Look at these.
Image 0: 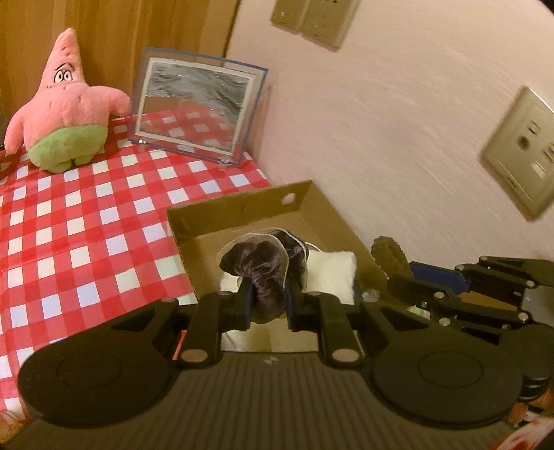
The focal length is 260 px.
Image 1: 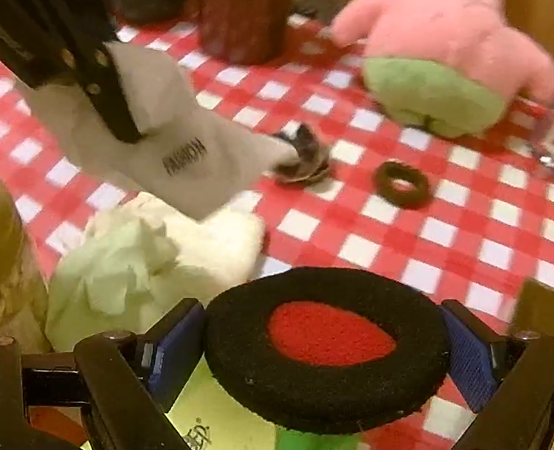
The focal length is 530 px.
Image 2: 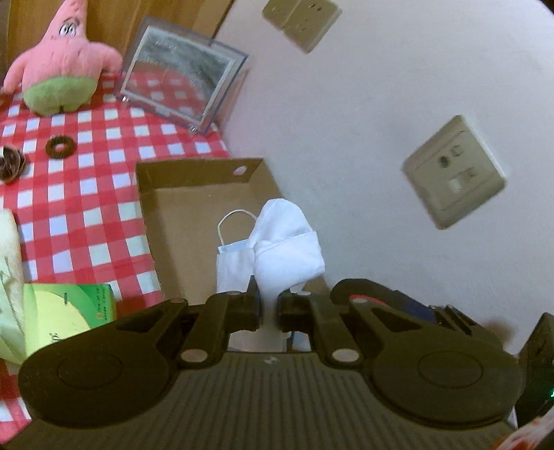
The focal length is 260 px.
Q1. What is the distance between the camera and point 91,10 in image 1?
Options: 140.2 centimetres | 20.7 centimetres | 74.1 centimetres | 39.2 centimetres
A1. 20.7 centimetres

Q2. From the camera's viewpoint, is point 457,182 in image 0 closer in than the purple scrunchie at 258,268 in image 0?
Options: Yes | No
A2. No

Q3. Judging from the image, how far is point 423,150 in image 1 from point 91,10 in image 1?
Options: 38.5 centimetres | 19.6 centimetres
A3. 38.5 centimetres

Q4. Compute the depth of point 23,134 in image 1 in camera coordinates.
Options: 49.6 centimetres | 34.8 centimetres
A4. 49.6 centimetres

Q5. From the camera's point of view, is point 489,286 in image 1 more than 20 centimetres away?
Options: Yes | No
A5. Yes

